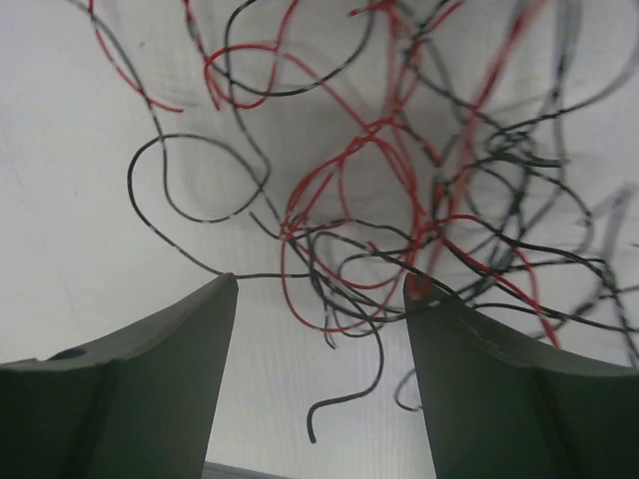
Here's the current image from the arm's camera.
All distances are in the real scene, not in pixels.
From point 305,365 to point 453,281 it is ninety-three millimetres.
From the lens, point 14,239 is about two hundred twenty-three millimetres away.
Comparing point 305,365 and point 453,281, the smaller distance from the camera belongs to point 453,281.
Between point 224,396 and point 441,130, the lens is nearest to point 441,130.
